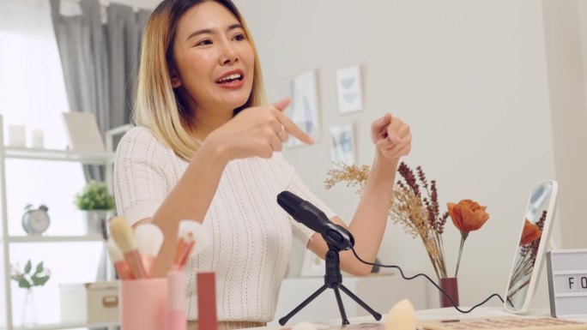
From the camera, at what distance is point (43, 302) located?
3834mm

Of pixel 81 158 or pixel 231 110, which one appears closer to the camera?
pixel 231 110

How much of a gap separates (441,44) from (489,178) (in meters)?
0.62

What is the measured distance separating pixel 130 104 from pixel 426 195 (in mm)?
1953

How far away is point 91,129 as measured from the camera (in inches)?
153

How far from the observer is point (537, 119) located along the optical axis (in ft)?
8.78

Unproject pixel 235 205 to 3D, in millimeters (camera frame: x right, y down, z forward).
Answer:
(-124, 86, 1526)

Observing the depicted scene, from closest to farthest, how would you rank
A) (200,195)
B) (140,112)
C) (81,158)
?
(200,195)
(140,112)
(81,158)

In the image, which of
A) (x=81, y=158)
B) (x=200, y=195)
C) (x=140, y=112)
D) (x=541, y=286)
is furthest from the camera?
(x=81, y=158)

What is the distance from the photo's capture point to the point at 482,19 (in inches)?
114

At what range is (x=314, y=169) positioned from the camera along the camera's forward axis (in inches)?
144

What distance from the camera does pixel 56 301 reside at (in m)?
3.87

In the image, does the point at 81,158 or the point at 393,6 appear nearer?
the point at 393,6

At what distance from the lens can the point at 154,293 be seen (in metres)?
0.80

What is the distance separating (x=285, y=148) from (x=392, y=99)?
2.69ft

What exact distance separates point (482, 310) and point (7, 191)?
298cm

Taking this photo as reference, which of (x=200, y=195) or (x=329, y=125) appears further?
(x=329, y=125)

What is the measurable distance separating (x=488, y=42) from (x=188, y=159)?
1.77 meters

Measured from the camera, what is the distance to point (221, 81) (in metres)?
1.49

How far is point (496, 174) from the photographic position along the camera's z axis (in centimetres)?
282

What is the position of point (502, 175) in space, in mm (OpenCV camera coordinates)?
(817, 40, 2797)

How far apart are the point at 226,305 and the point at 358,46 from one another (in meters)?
2.23

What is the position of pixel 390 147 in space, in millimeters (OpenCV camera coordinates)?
(194, -34, 1436)
